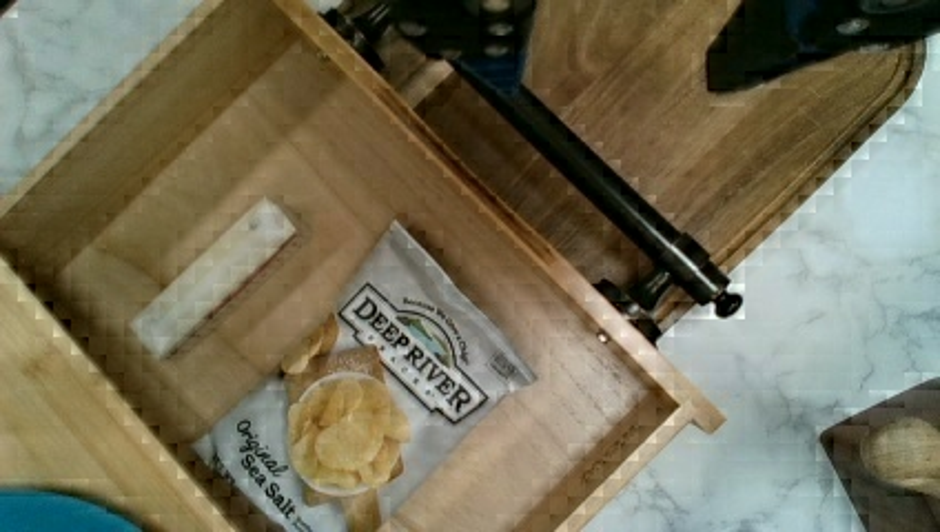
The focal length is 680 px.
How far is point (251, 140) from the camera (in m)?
0.455
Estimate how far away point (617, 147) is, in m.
0.445
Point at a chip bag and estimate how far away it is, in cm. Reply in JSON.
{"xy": [448, 366], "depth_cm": 39.7}
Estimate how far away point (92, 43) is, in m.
0.507
